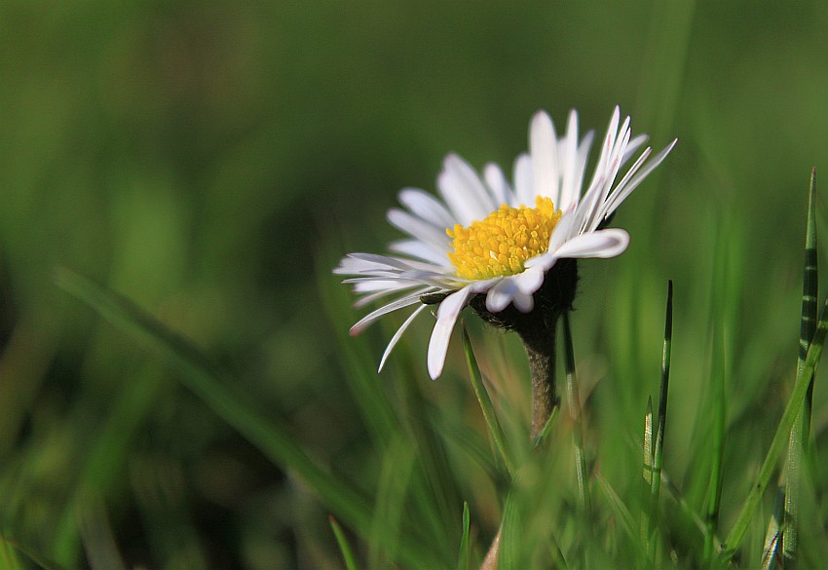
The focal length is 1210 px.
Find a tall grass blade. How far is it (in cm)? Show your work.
Pixel: (809, 399)
Endpoints: (788, 568), (814, 168)
Apparent span = sqrt((814 - 788)^2 + (568 - 168)^2) = 401 px
Real span: about 2.2 cm
Depth = focal length * real span / apparent span = 1210 * 2.2 / 401 = 6.6 cm
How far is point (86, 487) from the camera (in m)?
0.086
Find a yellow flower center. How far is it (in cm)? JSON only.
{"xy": [503, 240], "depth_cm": 7.4}
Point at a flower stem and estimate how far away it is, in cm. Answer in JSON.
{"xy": [542, 377], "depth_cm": 7.2}
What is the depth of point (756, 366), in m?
0.083
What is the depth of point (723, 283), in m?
0.074
